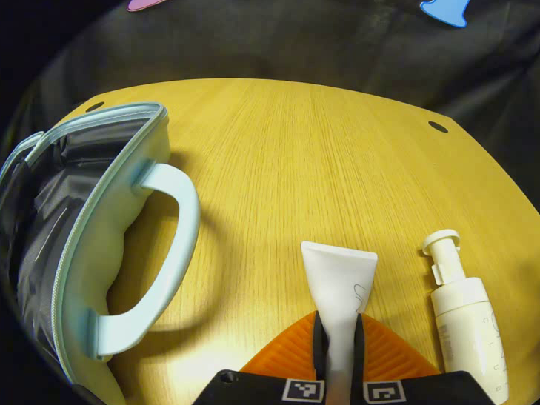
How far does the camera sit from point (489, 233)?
194 mm

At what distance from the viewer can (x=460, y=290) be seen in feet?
0.384

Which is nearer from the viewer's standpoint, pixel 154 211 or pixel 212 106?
pixel 154 211

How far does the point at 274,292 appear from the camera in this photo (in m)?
0.158

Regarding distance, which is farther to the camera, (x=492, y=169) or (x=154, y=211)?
(x=492, y=169)

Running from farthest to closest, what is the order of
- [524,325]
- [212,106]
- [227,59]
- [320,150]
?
[227,59]
[212,106]
[320,150]
[524,325]

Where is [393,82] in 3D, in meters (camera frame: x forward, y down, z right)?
(0.512, -0.389, 0.305)

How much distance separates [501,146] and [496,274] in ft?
2.454

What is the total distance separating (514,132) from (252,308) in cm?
93.6

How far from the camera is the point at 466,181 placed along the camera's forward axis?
0.889 ft

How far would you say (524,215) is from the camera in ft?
0.717

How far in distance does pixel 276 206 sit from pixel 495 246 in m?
0.260

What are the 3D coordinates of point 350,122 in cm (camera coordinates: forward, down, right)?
(36.7, -15.8, 12.7)

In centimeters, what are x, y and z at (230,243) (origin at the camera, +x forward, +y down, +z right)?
(18.7, 3.6, -3.3)

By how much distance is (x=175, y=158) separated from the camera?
0.269 meters

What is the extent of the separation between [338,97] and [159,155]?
0.421 m

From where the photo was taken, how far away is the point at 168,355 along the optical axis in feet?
0.393

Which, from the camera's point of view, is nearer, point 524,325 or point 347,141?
point 524,325

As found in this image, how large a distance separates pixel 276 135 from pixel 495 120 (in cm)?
81.5

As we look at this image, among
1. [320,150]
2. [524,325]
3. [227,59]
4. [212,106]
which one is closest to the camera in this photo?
[524,325]

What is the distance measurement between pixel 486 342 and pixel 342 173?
23.7 cm

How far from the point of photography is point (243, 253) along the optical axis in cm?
18.1

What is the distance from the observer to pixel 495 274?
15.2 cm
